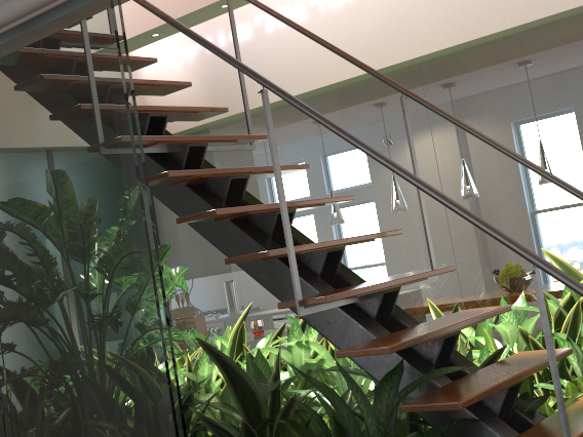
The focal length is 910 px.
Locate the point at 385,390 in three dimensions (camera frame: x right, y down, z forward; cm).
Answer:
(29, 52, 281)

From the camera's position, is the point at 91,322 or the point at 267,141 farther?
the point at 267,141

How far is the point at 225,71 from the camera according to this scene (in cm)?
582

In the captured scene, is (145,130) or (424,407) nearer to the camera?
(424,407)

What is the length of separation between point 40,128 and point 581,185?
2.66 metres

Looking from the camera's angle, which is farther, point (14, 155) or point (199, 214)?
point (14, 155)

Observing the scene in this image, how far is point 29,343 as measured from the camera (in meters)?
3.32

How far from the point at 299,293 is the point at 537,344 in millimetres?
1388

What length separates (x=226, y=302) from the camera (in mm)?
6175

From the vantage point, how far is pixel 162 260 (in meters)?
4.65

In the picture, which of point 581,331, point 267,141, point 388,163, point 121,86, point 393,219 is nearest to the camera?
point 388,163

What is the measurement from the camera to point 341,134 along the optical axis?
264cm

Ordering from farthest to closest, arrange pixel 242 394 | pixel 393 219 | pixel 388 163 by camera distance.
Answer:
pixel 393 219, pixel 242 394, pixel 388 163

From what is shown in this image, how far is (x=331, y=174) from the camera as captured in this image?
18.1 feet

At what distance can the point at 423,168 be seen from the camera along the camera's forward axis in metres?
5.09

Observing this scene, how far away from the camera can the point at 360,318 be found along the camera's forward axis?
303 cm

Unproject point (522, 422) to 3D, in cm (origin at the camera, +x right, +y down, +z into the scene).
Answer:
(72, 63, 285)

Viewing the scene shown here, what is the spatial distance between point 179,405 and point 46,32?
4.38ft

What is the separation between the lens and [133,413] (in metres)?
2.98

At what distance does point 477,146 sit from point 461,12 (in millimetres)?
722

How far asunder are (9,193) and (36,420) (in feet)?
2.64

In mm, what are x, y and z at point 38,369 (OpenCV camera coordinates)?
(-881, 525, 3297)

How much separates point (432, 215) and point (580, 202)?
2.88ft
